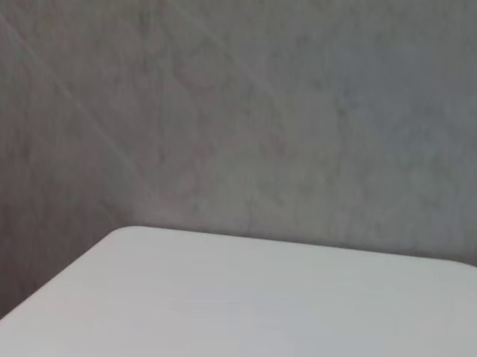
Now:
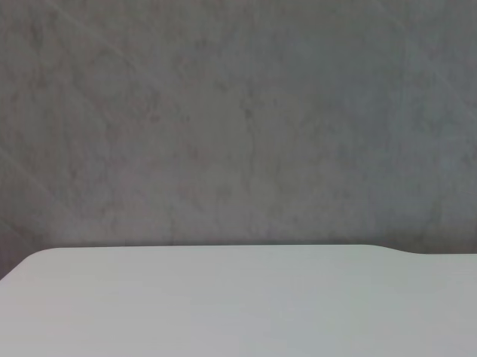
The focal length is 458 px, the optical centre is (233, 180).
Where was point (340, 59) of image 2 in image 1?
[447, 64]
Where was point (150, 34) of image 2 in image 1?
[252, 27]
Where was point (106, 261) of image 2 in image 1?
[184, 244]
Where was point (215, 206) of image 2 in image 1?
[295, 203]
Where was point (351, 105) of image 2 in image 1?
[453, 114]
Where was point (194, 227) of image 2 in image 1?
[271, 222]
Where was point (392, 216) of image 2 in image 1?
out of view
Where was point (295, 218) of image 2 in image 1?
[377, 224]
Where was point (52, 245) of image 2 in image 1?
[134, 222]
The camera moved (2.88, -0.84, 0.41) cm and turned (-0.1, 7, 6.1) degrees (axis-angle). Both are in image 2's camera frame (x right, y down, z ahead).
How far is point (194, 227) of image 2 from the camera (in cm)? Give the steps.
Same point in image 1: (271, 222)
Lens distortion: small
Without the rotation = (271, 222) rotated by (0.1, -7, -6.1) degrees = (219, 220)
Shift in x = 219 - 194 = 25 px
Pixels from centre = 219 - 233 = -14 px
Depth = (focal length * move right - pixels from centre * move ahead) / shift = (458 * 2.88 - (-14) * 0.41) / 25 = (1319.04 - (-5.74)) / 25 = 1324.78 / 25 = 53.0 cm
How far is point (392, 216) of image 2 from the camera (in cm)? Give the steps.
Same point in image 1: out of view, so can't triangulate
Depth by eye ≈ 50.6 cm
